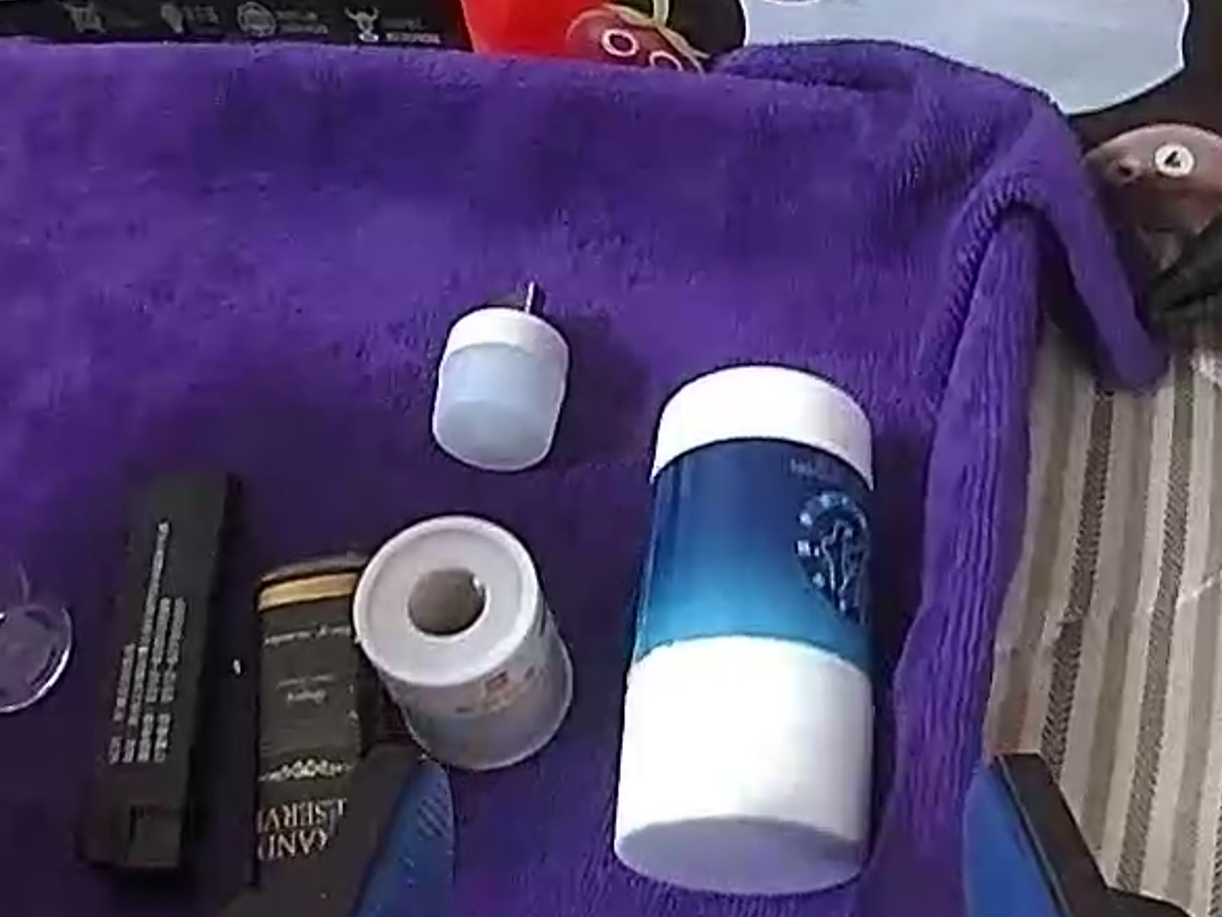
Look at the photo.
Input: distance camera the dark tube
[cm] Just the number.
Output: 20.0
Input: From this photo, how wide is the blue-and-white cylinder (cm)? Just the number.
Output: 3.4
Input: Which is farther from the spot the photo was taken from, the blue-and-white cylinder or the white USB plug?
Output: white USB plug
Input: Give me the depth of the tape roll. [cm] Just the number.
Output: 18.4
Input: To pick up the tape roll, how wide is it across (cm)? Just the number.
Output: 2.7
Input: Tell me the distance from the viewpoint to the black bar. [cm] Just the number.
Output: 20.3
